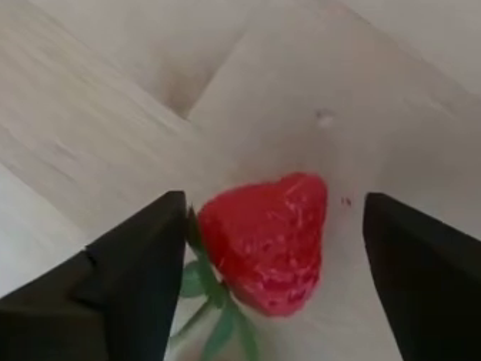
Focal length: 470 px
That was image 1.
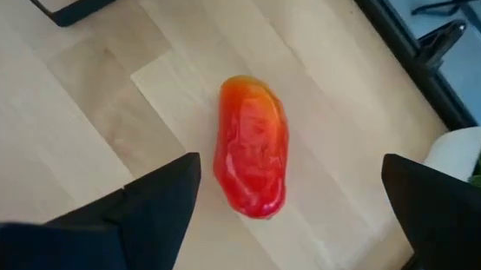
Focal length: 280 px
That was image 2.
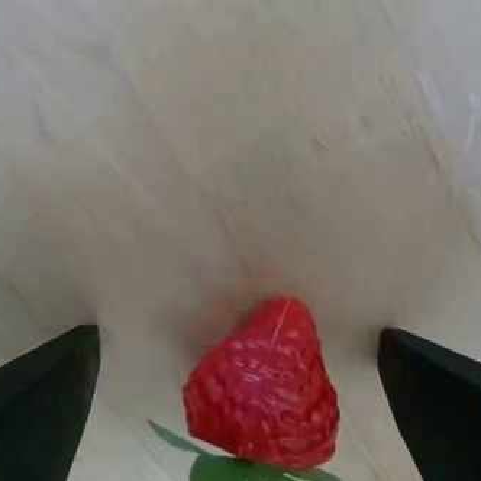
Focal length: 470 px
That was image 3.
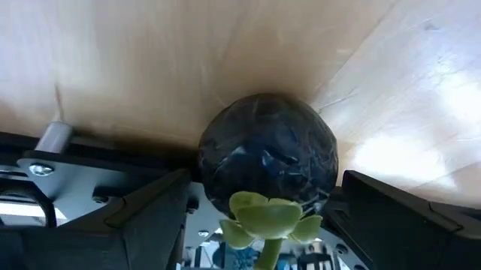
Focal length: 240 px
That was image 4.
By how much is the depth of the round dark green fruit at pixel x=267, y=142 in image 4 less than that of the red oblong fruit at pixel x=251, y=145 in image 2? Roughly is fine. 13 centimetres.
